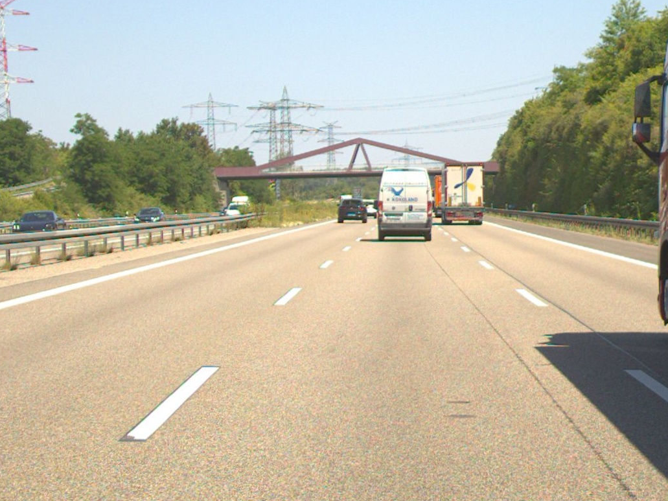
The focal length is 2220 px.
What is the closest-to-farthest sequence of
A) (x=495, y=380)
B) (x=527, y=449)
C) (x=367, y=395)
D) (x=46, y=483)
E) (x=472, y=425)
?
(x=46, y=483)
(x=527, y=449)
(x=472, y=425)
(x=367, y=395)
(x=495, y=380)

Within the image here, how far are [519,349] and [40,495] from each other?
39.0 feet

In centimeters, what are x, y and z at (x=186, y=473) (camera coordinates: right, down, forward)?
(-82, 124, 1249)

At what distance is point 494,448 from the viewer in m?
13.8

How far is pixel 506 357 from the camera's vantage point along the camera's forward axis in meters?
21.2

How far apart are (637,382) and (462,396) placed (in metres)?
2.04

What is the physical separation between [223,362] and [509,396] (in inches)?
164

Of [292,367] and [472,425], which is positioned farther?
[292,367]

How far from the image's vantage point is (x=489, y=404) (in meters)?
16.7

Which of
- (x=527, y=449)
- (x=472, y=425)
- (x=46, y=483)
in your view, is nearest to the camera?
(x=46, y=483)

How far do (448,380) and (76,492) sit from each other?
24.8ft

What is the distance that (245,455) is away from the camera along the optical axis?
1331 cm

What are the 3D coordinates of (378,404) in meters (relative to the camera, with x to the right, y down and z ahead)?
(0.34, 1.15, 16.82)

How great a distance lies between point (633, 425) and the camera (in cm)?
1514

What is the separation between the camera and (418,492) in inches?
462

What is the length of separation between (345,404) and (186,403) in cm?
120

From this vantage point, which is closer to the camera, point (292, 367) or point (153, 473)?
point (153, 473)

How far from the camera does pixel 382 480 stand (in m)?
12.2

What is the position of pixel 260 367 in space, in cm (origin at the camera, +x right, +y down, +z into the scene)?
(-65, 104, 2002)

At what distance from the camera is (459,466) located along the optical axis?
508 inches

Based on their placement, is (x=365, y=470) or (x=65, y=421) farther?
(x=65, y=421)

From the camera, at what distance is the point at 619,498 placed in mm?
11500

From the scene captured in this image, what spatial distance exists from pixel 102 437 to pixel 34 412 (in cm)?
166
